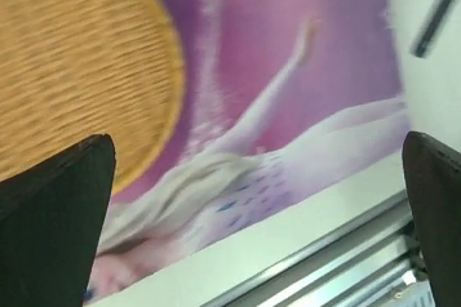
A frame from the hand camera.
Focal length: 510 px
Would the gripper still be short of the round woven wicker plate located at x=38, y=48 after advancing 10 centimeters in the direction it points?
yes
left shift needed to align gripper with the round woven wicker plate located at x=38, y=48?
yes
